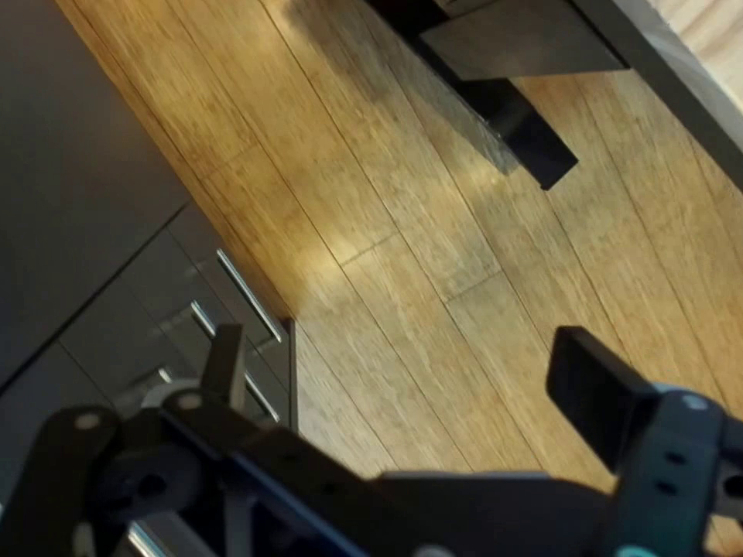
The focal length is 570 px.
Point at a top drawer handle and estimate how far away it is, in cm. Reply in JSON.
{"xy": [268, 319], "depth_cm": 86.5}
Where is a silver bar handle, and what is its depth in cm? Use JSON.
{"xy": [202, 318], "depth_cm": 61.4}
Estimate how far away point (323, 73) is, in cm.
103.8
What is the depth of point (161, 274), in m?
0.660
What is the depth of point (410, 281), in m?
1.155
